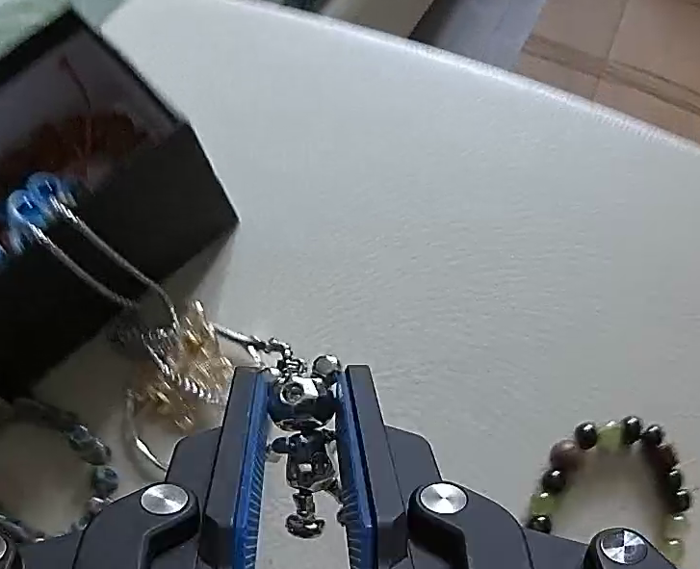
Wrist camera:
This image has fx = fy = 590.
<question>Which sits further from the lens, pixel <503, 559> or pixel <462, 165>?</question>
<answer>Pixel <462, 165></answer>
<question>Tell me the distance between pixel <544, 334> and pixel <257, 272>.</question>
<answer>Around 4.0 inches</answer>
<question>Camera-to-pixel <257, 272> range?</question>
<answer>Around 8.3 inches</answer>
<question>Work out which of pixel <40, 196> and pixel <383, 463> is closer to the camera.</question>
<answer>Pixel <383, 463></answer>
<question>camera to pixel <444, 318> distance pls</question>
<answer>Around 7.7 inches</answer>
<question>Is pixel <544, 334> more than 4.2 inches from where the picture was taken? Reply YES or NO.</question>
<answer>YES</answer>
